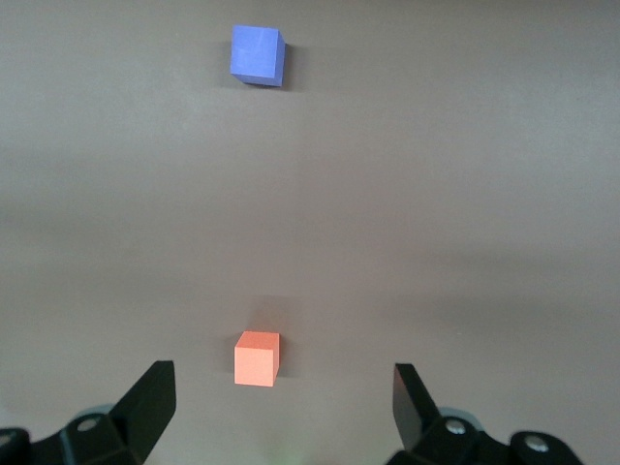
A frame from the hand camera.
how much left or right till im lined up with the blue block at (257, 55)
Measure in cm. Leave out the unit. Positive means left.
+5.8
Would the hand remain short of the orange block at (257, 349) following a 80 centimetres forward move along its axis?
no
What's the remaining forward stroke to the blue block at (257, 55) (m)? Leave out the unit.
0.352
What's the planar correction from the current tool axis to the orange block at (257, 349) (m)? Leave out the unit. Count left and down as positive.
[+0.071, +0.165]
